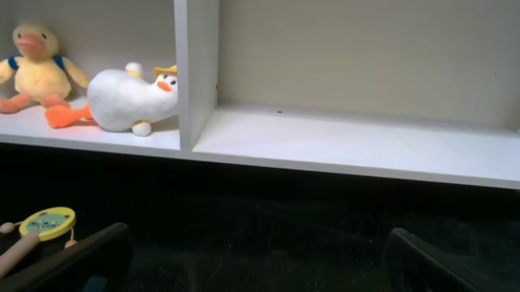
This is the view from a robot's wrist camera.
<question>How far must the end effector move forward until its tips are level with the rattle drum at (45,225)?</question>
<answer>14 cm</answer>
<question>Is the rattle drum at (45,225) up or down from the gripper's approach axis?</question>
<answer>Down</answer>
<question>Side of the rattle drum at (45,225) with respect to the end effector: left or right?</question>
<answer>Left</answer>
